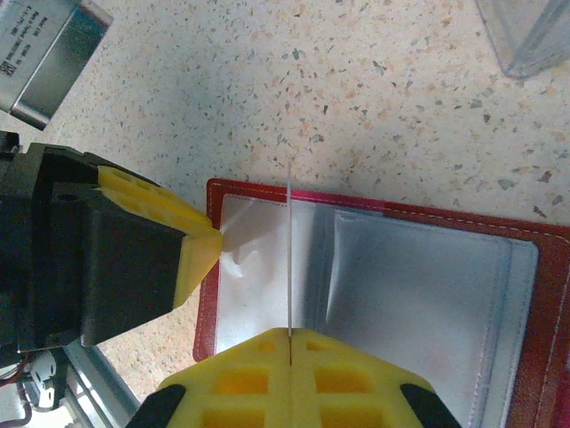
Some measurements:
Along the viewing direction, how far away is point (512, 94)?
10.2 cm

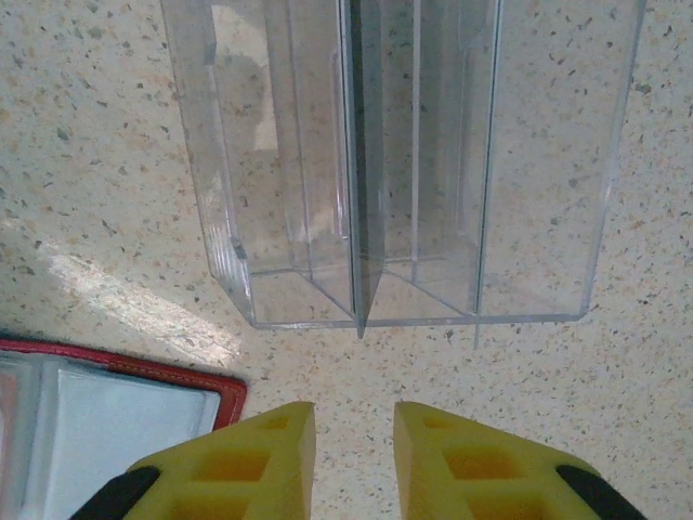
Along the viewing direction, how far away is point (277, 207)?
16.3 cm

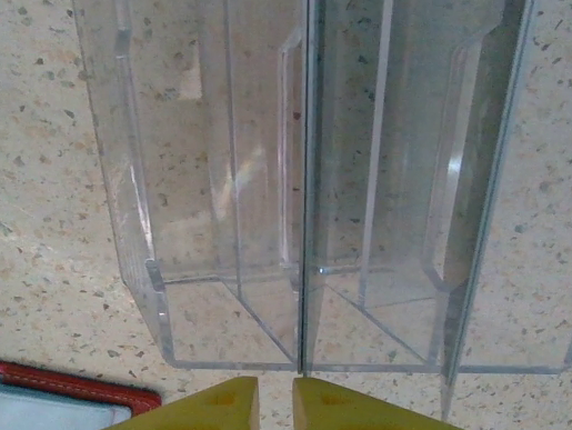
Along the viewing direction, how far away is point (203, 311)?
15.4 cm

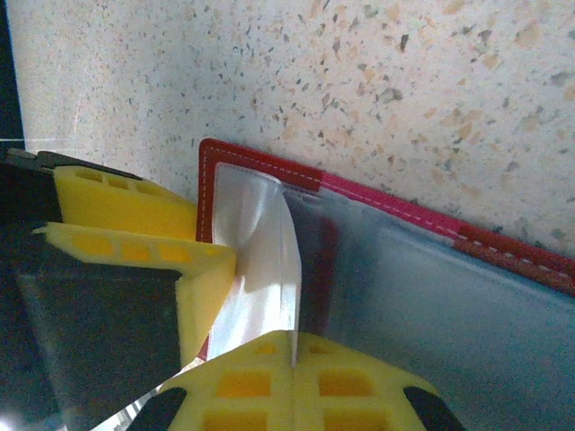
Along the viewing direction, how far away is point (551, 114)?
6.4 cm

